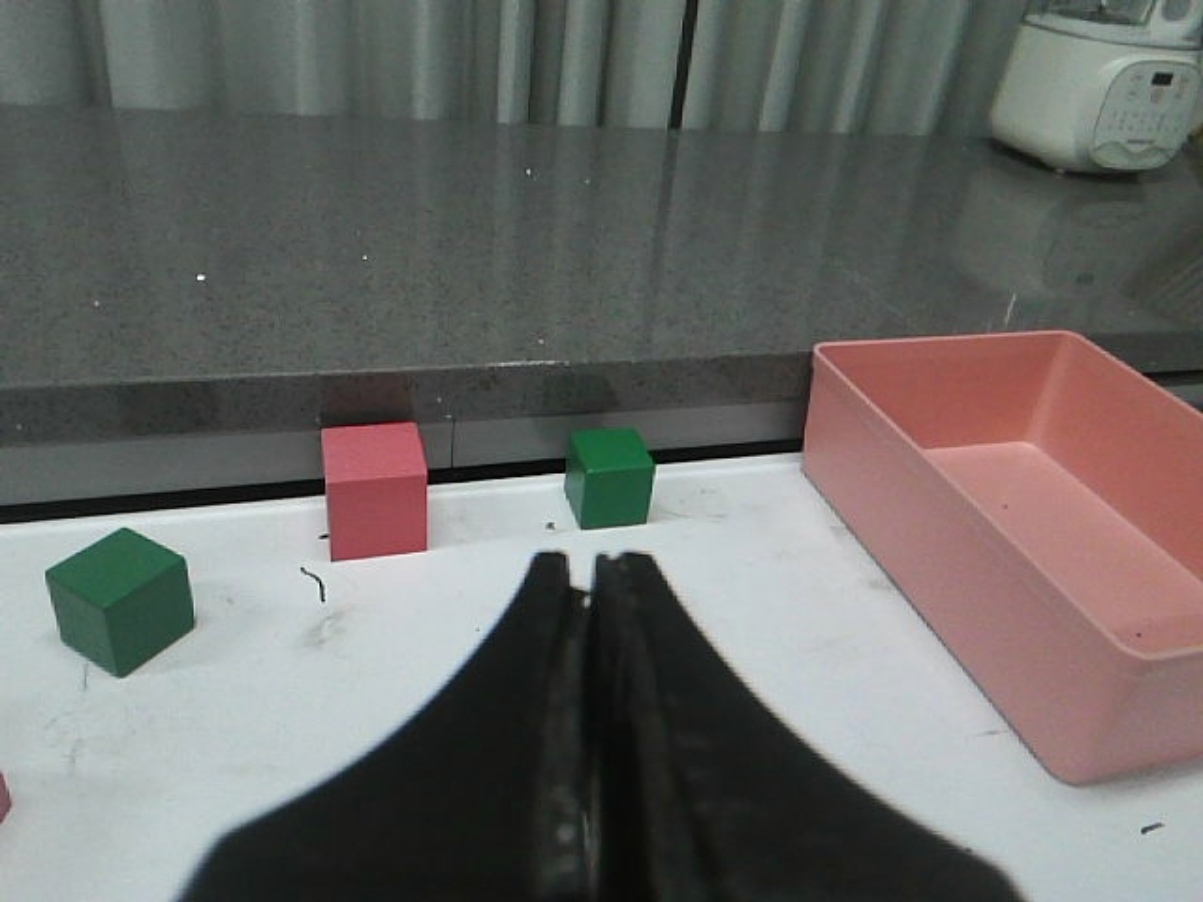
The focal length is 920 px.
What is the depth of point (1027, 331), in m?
0.759
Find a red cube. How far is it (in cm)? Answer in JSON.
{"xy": [373, 461], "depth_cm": 56.3}
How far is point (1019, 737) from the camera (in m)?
0.498
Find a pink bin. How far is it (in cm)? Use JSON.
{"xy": [1017, 474], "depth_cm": 73.4}
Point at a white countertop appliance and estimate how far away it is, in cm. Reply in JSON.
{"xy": [1096, 94], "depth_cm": 115.0}
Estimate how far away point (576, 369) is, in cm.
63.3
